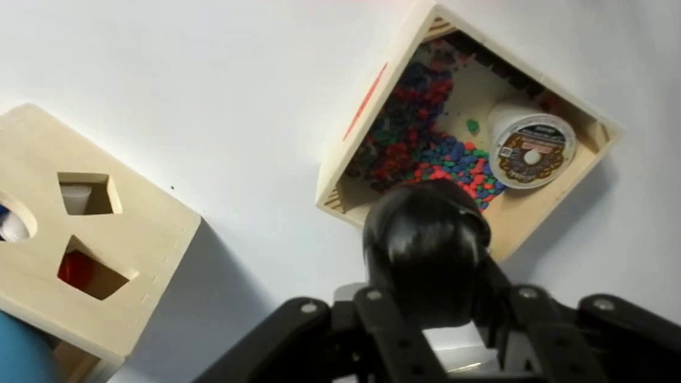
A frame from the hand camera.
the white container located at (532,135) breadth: 4.8 cm
